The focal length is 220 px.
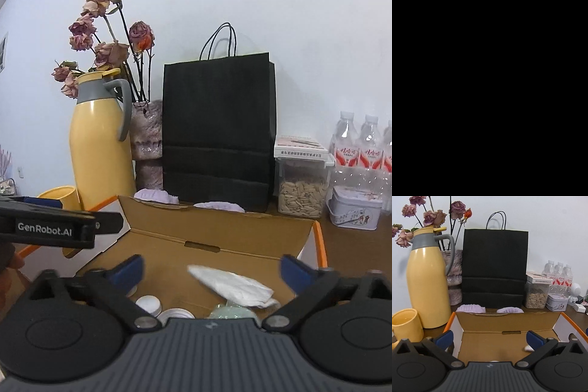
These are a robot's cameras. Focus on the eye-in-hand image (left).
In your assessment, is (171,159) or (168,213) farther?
(171,159)

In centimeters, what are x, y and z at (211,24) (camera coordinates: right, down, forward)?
(3.1, -44.9, 46.4)

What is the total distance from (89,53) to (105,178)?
59.6 cm

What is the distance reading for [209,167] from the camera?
48.6cm

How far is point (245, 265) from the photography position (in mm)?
298

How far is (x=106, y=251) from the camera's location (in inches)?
13.51

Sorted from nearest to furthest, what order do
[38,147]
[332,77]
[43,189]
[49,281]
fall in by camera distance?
[49,281]
[332,77]
[38,147]
[43,189]

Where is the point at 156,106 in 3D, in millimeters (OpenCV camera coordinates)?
(-98, -215, 507)

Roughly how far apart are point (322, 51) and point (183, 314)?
1.877ft

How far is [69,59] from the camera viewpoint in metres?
0.71

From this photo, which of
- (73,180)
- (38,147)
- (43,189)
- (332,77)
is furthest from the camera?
(43,189)

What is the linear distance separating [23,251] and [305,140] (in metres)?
0.52

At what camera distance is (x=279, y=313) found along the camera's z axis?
0.06 meters

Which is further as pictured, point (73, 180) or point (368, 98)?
point (73, 180)

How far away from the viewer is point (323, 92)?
1.366 ft

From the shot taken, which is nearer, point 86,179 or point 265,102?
point 265,102

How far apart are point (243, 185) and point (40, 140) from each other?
1111 mm

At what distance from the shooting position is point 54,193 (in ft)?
1.42

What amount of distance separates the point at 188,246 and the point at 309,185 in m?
0.26

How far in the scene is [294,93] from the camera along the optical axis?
0.45 meters

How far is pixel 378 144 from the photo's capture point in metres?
0.37

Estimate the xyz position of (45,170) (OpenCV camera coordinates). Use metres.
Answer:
(-0.830, -0.145, 1.031)

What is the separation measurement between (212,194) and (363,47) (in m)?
0.52
